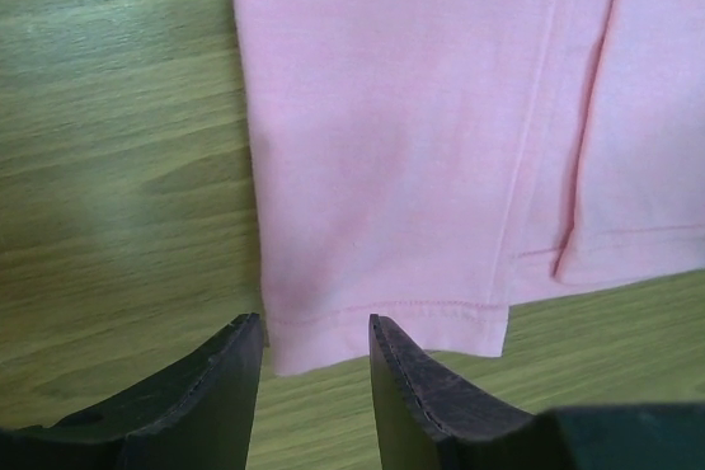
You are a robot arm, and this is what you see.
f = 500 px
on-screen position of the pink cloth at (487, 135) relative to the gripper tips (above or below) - Above
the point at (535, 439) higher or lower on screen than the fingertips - Lower
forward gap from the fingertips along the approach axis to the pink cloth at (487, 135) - 6.9 cm
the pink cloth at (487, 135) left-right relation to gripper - Right
